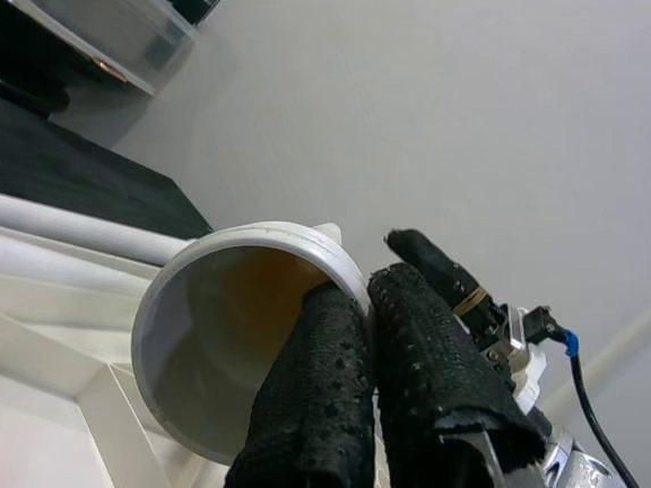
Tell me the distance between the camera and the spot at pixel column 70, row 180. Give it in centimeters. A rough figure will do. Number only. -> 53
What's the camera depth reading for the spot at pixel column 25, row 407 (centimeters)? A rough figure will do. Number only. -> 25
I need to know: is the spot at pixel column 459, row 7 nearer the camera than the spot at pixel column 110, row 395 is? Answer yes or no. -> No
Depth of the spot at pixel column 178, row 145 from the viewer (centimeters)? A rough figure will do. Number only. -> 87
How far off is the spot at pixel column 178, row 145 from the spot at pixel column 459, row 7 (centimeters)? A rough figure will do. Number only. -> 56
